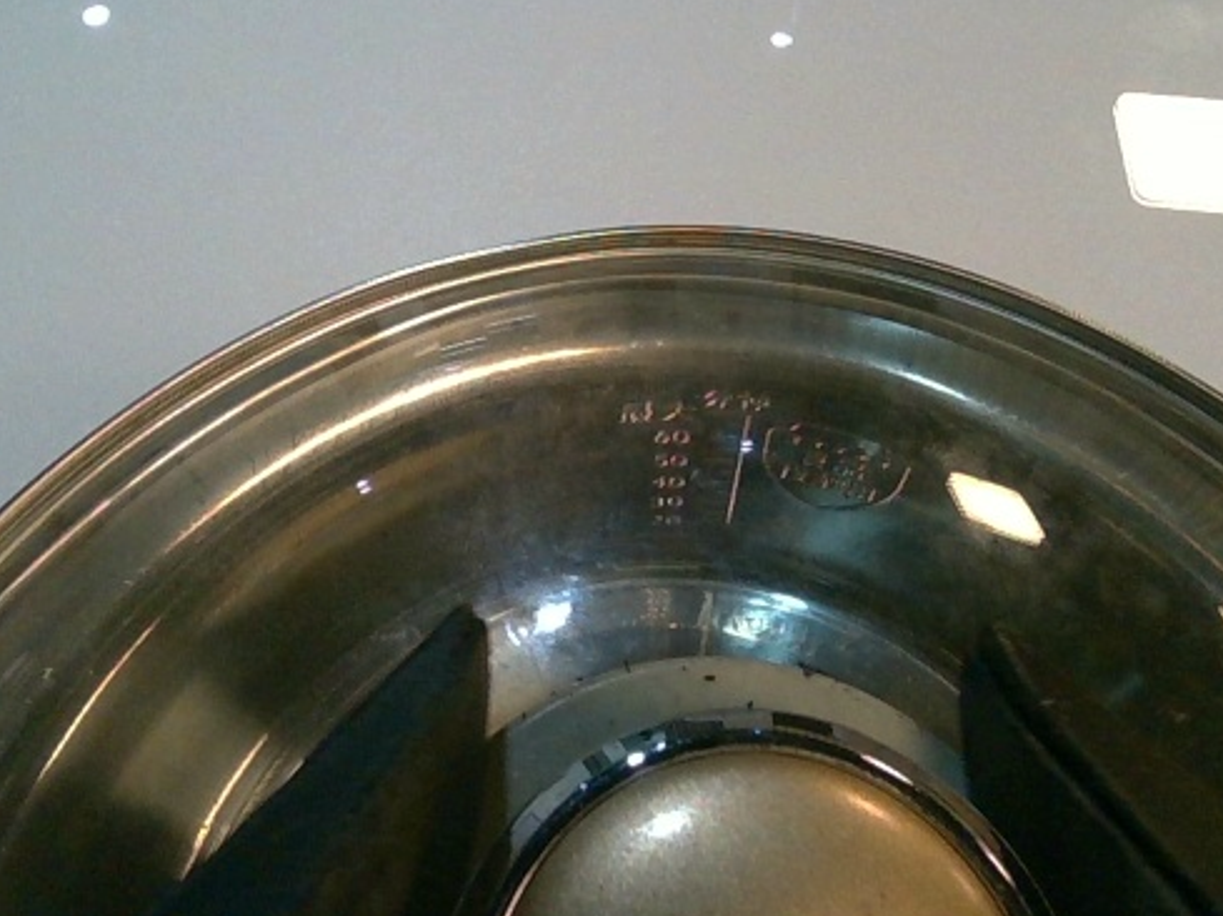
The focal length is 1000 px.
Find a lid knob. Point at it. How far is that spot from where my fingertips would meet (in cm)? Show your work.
Where the fingertips would meet: at (718, 656), depth ≈ 10.2 cm
Lid knob: at (744, 894), depth ≈ 7.7 cm
Forward = object depth - fingertip depth = 7.7 - 10.2 = -2.5 cm
Right of the fingertips ≈ 0.0 cm
Down from the fingertips ≈ 1.3 cm
Total distance = sqrt(forward^2 + right^2 + down^2) = sqrt((-2.5)^2 + 0.0^2 + 1.3^2) = 2.8 cm
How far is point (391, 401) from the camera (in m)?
0.168
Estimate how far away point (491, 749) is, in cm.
8.4
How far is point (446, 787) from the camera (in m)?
0.075
